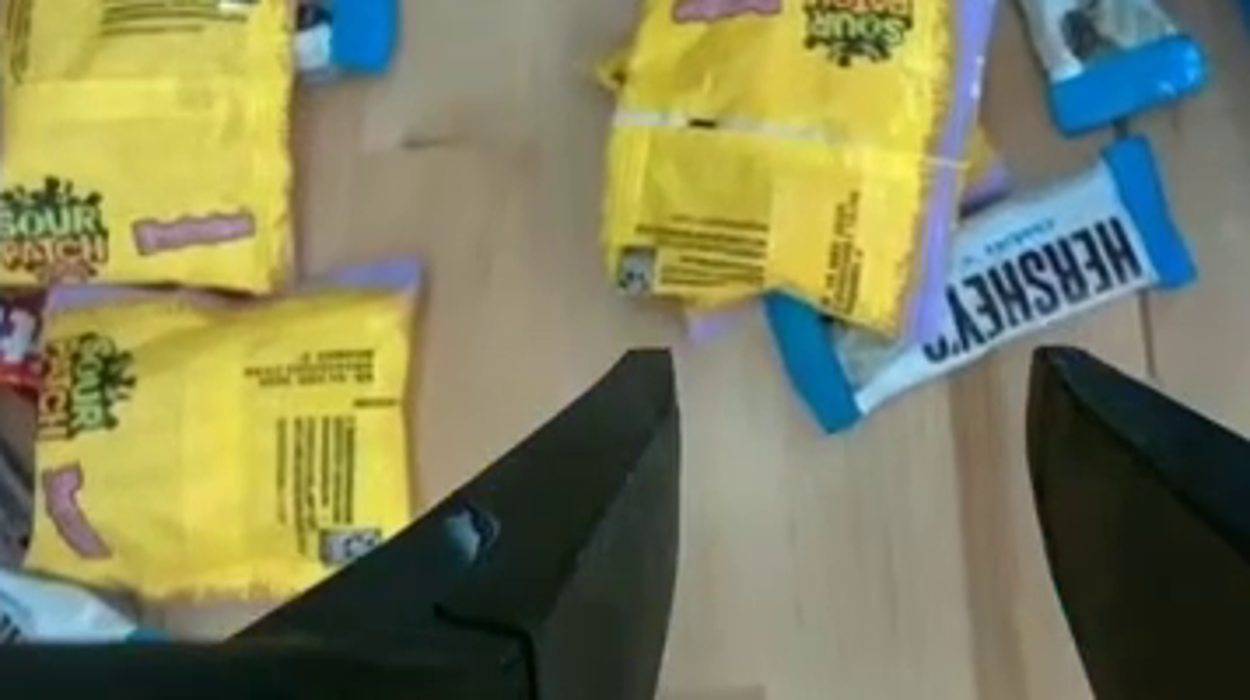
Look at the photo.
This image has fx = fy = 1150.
- Width of the yellow pack at (225, 484) please. I need it in mm. No need to be exact. Format: JSON
- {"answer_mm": 71}
- How much distance separates the camera from the yellow candy at (138, 201) in mm? No need to be exact. Format: JSON
- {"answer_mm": 242}
